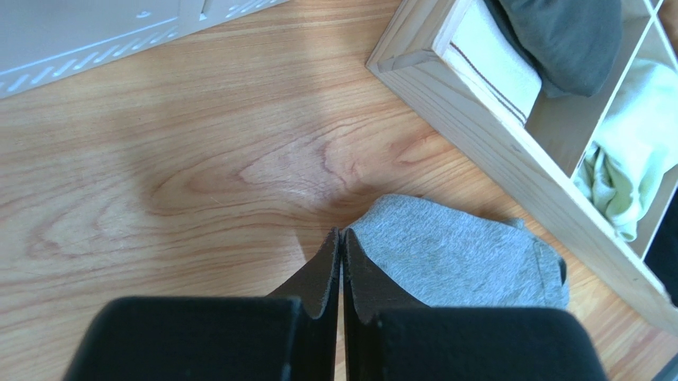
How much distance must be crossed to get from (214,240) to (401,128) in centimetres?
10.9

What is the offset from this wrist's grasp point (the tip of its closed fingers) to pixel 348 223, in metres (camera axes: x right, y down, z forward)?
(0.003, -0.004, 0.029)

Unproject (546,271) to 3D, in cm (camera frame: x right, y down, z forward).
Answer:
(14.3, 5.5, 24.1)

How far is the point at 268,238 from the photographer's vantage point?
160 mm

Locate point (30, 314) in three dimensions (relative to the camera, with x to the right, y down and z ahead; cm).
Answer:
(-11.4, 4.4, 12.4)

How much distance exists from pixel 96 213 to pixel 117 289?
0.103 feet

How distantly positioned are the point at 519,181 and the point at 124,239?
0.200 metres

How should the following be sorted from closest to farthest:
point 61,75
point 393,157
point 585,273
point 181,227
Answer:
point 61,75
point 181,227
point 393,157
point 585,273

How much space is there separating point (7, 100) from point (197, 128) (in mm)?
58

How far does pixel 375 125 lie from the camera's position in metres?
0.176

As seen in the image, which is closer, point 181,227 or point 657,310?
point 181,227

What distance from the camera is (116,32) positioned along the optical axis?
0.098 m

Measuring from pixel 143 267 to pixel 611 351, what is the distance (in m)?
0.425

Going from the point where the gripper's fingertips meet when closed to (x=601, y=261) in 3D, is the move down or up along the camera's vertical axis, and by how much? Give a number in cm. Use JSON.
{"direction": "down", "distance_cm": 3.2}

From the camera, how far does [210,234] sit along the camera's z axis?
14.8 centimetres

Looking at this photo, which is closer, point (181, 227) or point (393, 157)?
point (181, 227)

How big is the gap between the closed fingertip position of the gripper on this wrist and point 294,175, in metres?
0.037

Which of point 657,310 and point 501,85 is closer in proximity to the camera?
point 501,85

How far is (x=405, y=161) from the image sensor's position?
189mm

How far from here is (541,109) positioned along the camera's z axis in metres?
0.209

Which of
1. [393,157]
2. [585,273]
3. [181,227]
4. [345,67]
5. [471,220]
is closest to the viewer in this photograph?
[181,227]

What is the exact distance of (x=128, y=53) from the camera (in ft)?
0.396

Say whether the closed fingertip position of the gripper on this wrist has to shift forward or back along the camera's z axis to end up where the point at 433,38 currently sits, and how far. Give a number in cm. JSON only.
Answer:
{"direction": "back", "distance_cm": 2.2}

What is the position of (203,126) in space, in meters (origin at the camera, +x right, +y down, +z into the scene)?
(-0.057, -0.027, 0.140)

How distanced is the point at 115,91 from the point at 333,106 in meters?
0.088

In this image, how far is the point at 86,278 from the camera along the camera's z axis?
129 millimetres

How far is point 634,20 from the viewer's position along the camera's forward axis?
0.190 meters
